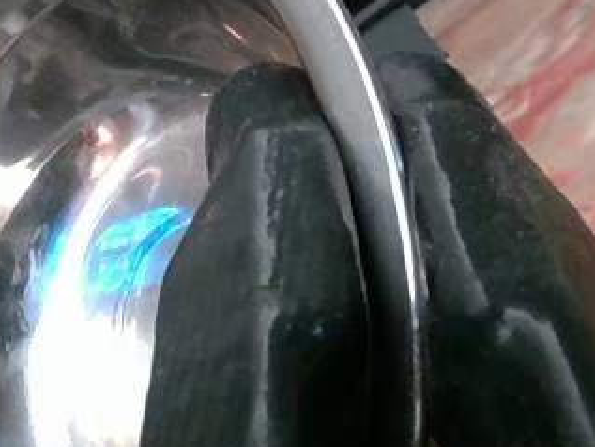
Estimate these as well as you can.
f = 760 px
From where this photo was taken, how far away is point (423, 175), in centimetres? 6.7cm
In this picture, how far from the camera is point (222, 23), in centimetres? 12.5cm
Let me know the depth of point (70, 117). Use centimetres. 15.6cm
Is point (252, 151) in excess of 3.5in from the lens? no
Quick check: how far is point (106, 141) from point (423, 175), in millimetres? 104mm
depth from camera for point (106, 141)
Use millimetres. 156mm
